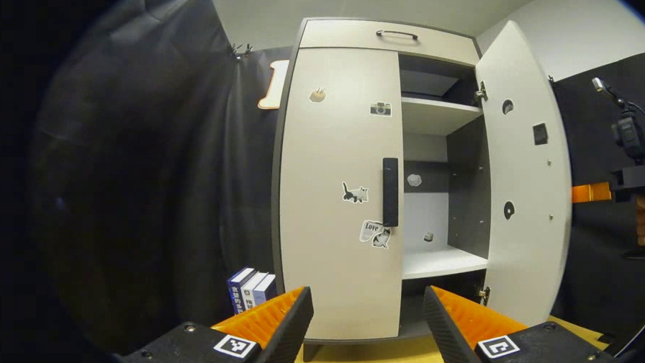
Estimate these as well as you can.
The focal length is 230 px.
the point at (215, 157)/the point at (340, 310) farther from lens	the point at (215, 157)
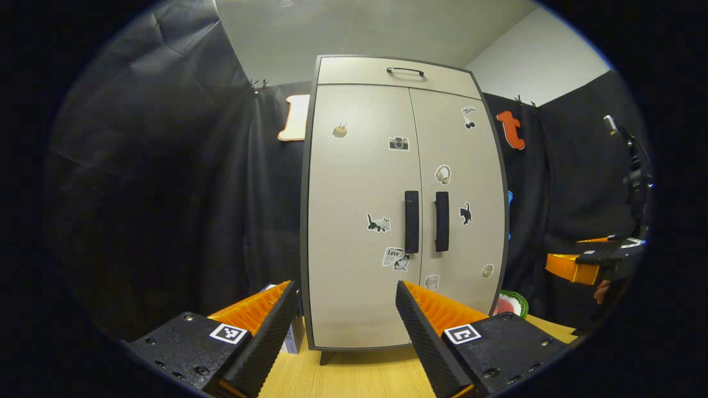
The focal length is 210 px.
the point at (236, 143)/the point at (234, 298) farther from lens	the point at (236, 143)
